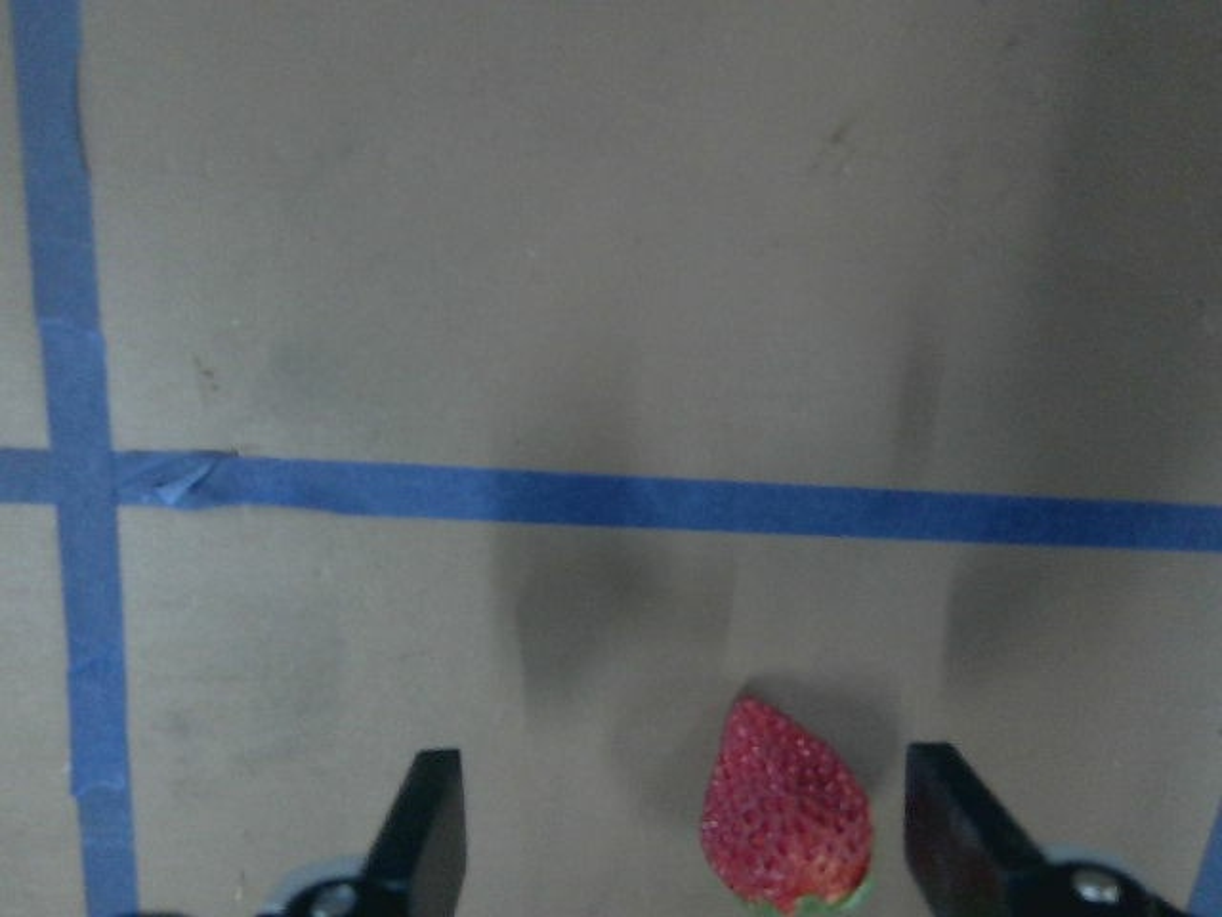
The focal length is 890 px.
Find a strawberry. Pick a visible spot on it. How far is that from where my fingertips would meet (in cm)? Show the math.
Where the fingertips would meet: pixel (681, 780), depth ≈ 16.0 cm
Strawberry: pixel (787, 831), depth ≈ 15.4 cm
Forward = object depth - fingertip depth = 15.4 - 16.0 = -0.6 cm
Right of the fingertips ≈ 1.8 cm
Down from the fingertips ≈ 0.7 cm
Distance = sqrt(forward^2 + right^2 + down^2) = sqrt((-0.6)^2 + 1.8^2 + 0.7^2) = 2.0 cm
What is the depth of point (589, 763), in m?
0.18
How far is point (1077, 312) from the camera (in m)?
0.16
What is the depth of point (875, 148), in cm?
14.9
